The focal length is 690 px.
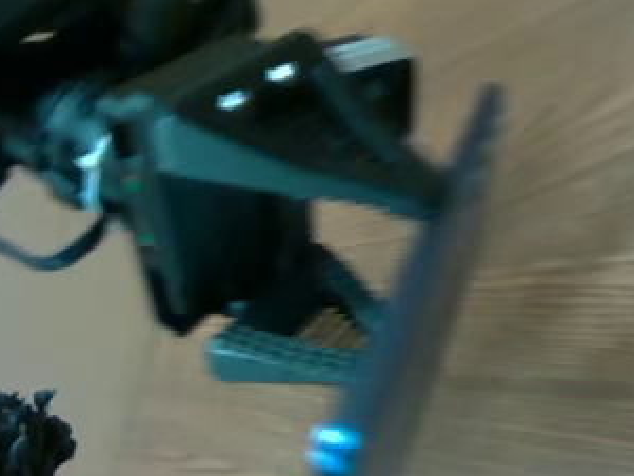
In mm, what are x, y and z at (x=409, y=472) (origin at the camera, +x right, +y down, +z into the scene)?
(62, 154, 457)

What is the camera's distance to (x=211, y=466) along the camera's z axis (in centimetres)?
68.3

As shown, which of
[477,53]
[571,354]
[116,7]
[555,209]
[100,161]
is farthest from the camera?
[477,53]

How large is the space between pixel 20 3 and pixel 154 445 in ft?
2.11

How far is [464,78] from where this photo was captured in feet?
1.84

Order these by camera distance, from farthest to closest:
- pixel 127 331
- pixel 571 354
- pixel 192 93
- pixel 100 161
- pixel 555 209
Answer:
1. pixel 127 331
2. pixel 555 209
3. pixel 571 354
4. pixel 100 161
5. pixel 192 93

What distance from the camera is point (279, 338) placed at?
9.96 inches

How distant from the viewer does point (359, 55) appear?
27.4 cm

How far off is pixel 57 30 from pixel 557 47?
1.170 ft

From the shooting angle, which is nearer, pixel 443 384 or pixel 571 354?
pixel 571 354

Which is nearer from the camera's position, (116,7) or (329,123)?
(329,123)

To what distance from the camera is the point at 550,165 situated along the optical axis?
0.45m

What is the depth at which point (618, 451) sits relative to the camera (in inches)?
13.40

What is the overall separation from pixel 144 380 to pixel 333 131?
2.543 feet

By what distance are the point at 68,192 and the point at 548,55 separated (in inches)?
14.38

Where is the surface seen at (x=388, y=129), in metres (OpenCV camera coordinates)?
(0.021, -0.032, 0.196)

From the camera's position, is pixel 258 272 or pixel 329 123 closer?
pixel 329 123

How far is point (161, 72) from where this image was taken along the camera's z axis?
0.658ft

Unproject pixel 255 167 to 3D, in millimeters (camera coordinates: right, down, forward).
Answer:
(-16, -19, 188)

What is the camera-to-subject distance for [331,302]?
0.27 metres

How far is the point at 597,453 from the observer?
35.0 cm

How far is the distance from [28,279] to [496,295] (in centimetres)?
61.7

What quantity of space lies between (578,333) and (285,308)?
202 mm
